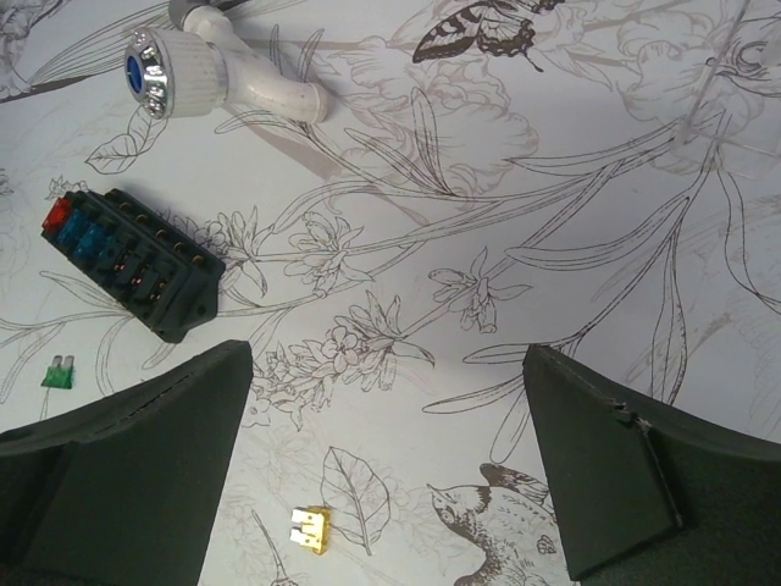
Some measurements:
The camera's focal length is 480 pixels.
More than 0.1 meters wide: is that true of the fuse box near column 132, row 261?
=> No.
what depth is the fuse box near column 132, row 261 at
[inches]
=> Estimated at 9.6 inches.
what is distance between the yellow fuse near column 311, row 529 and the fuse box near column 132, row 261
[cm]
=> 16.0 centimeters or so.
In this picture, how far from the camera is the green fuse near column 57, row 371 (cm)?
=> Roughly 28.2 centimeters.
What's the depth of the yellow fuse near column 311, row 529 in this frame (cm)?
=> Depth: 22.5 centimeters.
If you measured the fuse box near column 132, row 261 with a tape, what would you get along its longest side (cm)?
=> 10.7 centimeters, roughly.
